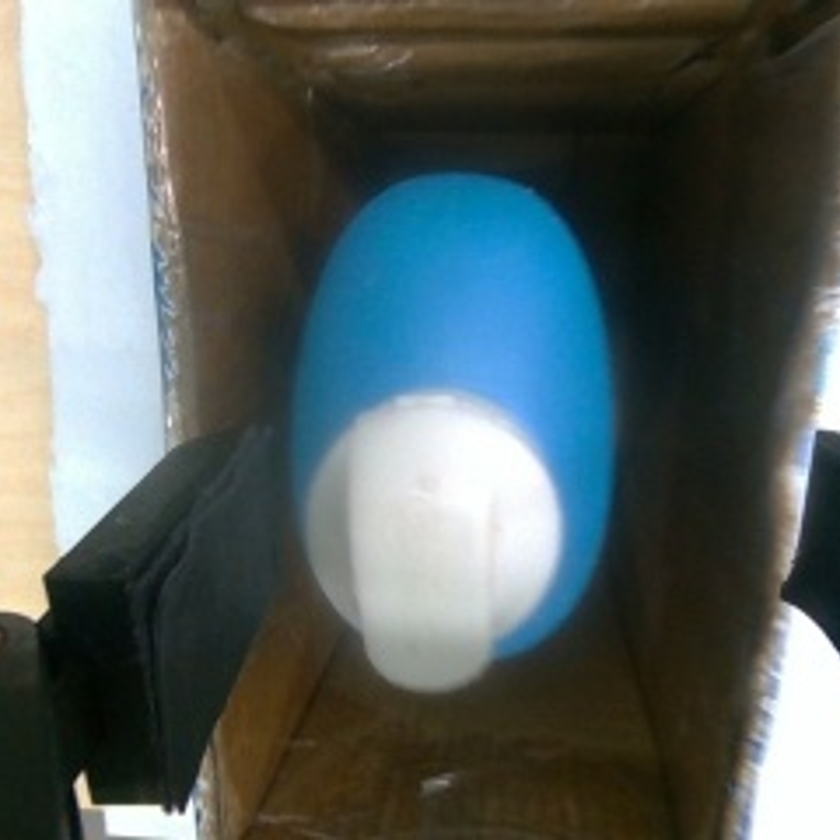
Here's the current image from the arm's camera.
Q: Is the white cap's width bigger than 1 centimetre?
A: Yes.
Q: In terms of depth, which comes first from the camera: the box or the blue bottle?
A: Should be the blue bottle.
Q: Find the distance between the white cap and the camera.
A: Somewhere near 8.6 centimetres.
